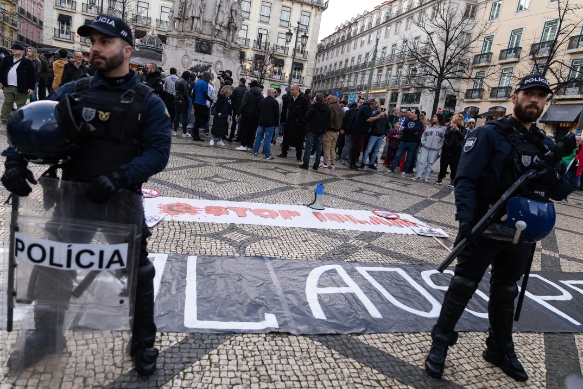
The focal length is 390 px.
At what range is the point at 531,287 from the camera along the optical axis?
374cm

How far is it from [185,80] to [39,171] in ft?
27.8

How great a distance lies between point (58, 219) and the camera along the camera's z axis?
5.54 ft

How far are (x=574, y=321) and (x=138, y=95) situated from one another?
12.0ft

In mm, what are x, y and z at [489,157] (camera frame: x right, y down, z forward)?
(1199, -225, 2367)

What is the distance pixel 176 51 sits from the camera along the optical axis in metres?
16.5

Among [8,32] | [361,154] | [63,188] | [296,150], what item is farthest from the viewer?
[8,32]

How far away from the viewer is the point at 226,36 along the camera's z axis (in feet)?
56.1

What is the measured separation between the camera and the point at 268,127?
9.36 meters

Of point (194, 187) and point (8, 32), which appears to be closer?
point (194, 187)

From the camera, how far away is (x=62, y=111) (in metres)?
1.66

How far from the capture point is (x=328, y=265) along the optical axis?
356cm

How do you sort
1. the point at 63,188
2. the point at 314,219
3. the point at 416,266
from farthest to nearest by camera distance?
the point at 314,219 → the point at 416,266 → the point at 63,188

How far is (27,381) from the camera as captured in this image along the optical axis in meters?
1.77

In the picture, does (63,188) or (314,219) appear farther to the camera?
(314,219)

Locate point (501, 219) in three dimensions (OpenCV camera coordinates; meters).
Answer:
(1.22, 0.14, 2.27)

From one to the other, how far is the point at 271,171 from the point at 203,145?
2841 mm

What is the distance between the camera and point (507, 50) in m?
30.7

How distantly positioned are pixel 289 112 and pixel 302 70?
41.8m

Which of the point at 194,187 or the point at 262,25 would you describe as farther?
the point at 262,25

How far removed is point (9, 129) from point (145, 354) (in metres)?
1.21

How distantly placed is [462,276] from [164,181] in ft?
14.3

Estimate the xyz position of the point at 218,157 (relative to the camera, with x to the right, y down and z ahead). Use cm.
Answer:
(-159, -81, 849)
